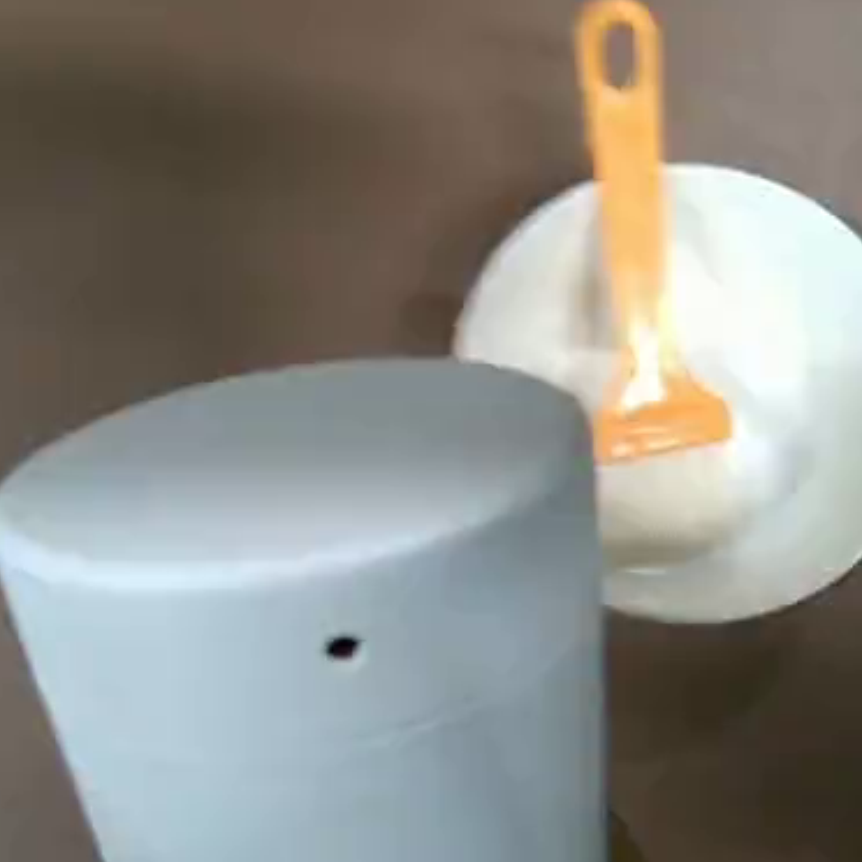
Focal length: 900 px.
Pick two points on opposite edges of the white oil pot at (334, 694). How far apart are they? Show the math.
Physical span: about 5.1 cm
Edge pixels: (59, 741), (603, 715)
Span in pixels = sqrt((603 - 59)^2 + (741 - 715)^2) = 545 px
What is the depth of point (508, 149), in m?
0.282
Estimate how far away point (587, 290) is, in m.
0.234
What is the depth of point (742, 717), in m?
0.260
